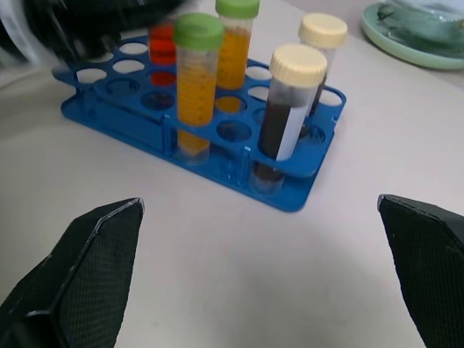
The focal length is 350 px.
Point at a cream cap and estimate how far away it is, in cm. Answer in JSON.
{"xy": [323, 30], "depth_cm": 24.8}
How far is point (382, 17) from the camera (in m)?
0.542
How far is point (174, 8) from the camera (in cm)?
20.6
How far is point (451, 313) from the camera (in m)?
0.069
